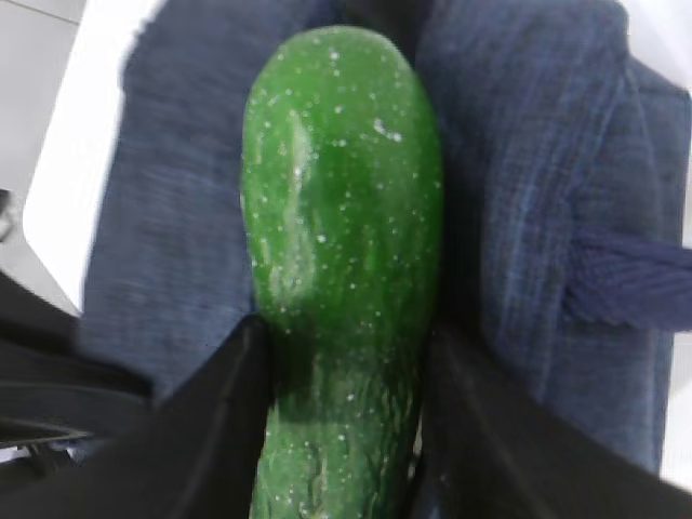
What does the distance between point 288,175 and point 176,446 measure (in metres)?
0.048

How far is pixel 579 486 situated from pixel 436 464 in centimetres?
4.7

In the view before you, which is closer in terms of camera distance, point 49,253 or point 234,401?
point 234,401

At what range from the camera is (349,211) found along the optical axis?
0.312 ft

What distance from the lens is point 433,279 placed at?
0.107 meters

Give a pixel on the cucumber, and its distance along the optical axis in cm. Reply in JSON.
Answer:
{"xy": [341, 249], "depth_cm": 9.7}

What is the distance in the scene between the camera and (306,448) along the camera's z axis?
0.106 meters

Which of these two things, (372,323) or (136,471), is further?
(372,323)

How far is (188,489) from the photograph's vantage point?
6.1 centimetres

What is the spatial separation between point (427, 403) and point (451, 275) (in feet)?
0.092

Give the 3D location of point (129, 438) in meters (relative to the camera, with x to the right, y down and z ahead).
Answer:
(-0.030, 0.027, 0.073)

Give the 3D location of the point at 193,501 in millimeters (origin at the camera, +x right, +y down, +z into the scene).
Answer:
(-18, 30, 61)

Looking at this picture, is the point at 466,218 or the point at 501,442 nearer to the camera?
the point at 501,442

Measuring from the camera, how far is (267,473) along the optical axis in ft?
0.364

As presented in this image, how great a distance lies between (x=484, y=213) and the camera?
0.111 metres

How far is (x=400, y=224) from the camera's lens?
0.098 meters

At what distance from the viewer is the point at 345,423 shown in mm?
104

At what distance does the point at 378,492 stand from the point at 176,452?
5.3 centimetres
